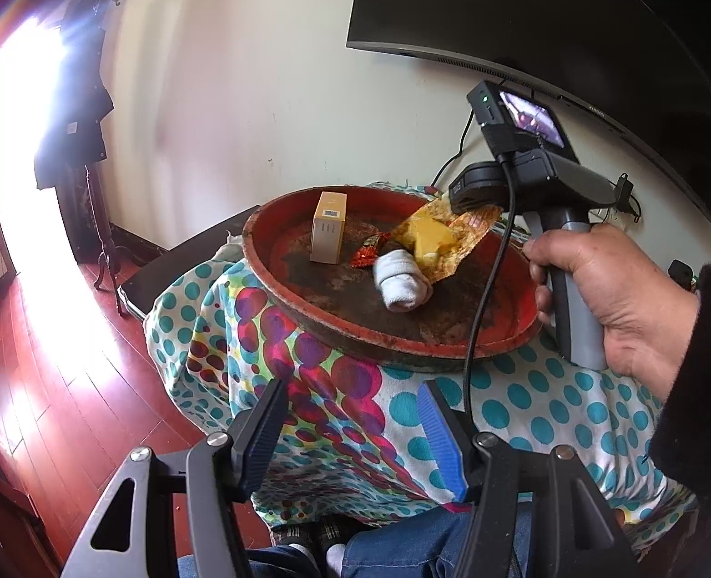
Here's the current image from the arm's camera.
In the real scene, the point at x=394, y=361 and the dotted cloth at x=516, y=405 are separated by 0.106 m, point to point.
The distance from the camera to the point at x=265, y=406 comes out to 0.088 m.
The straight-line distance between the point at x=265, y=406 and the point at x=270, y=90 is 0.789 m.
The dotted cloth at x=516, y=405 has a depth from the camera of 0.174 m.
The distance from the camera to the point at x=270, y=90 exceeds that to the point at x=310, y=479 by 0.250 m.
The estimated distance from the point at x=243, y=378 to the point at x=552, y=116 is 0.359 m.
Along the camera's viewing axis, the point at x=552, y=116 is 0.156 m out.
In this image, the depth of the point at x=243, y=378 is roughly 0.233 m.
